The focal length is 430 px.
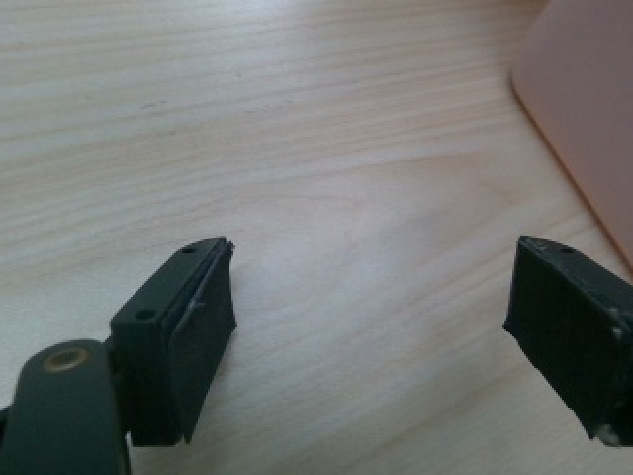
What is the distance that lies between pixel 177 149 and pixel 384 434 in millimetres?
95

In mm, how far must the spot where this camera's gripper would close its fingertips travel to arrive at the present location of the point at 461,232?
38

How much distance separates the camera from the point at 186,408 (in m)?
0.07

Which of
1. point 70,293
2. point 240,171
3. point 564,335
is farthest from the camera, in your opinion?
point 240,171

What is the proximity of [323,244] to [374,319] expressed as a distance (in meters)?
0.03

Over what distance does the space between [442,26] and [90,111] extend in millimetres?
129

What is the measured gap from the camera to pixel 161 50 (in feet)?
0.44

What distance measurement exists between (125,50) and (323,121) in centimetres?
6.4

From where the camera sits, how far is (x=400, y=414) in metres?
0.11

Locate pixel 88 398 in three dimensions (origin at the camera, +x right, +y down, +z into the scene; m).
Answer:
(-0.028, 0.020, 0.054)

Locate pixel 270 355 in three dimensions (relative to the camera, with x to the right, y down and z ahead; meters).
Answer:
(-0.012, 0.030, 0.108)

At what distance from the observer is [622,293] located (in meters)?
0.07

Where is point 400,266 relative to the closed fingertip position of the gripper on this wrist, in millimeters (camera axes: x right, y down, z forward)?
(11, 1, 10)

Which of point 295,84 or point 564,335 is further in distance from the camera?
point 295,84

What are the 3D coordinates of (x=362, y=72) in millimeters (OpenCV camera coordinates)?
(16, -57, 148)

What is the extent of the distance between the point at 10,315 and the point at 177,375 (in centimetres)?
6.0

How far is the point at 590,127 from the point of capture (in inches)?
5.15

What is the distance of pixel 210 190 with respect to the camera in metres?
0.12

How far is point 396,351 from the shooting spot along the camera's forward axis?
114 millimetres

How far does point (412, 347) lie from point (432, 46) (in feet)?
0.37

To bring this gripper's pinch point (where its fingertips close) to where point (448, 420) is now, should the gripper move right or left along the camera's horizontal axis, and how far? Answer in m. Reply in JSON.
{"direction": "right", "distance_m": 0.021}

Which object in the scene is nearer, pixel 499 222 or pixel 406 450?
pixel 406 450

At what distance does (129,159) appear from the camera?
12.0 centimetres

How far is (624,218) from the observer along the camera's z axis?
0.13m

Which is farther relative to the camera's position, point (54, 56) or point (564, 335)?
point (54, 56)

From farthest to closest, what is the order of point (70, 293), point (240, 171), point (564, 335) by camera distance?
1. point (240, 171)
2. point (70, 293)
3. point (564, 335)

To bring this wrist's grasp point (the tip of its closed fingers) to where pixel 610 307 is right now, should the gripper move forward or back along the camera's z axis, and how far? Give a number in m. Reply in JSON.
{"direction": "back", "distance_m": 0.046}
